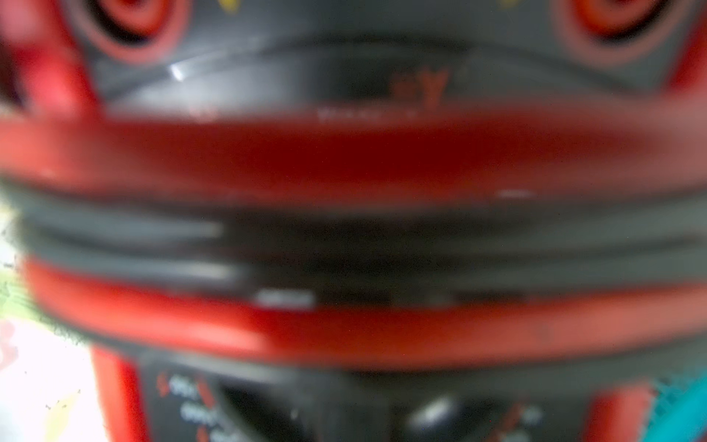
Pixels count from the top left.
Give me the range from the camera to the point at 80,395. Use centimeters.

The camera is 22.1 centimeters from the point at 80,395.

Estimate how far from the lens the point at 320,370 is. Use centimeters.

8.7 centimeters, roughly.

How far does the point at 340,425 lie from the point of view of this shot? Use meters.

The camera is 0.099 meters from the point at 340,425.

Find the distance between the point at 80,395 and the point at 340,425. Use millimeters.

That's roughly 275 millimeters.

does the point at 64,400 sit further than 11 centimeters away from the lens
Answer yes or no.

yes

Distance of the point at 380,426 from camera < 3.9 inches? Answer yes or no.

yes

